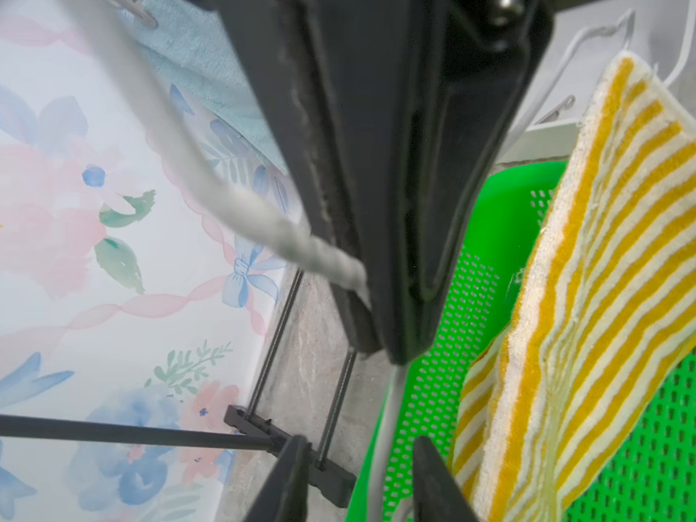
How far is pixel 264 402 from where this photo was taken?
0.570 metres

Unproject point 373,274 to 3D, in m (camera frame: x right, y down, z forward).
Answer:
(0.005, 0.002, 0.061)

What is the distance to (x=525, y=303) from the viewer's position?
14.0 centimetres

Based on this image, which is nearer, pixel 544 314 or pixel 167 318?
pixel 544 314

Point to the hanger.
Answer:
[256,216]

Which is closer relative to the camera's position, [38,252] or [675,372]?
[675,372]

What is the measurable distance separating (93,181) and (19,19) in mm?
212

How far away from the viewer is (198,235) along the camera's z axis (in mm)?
609

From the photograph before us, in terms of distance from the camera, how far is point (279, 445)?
0.475 metres

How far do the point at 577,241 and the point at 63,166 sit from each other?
0.618 metres

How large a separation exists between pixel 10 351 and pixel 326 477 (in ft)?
1.350

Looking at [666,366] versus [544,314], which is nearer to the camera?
[544,314]

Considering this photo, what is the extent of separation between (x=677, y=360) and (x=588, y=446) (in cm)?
9.2

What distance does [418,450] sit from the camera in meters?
0.086

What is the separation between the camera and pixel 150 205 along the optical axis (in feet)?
1.843

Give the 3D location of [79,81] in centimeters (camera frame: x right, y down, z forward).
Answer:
(-39.1, -24.8, 51.6)

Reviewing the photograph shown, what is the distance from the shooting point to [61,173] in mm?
491

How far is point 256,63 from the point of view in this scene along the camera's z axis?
0.055 metres
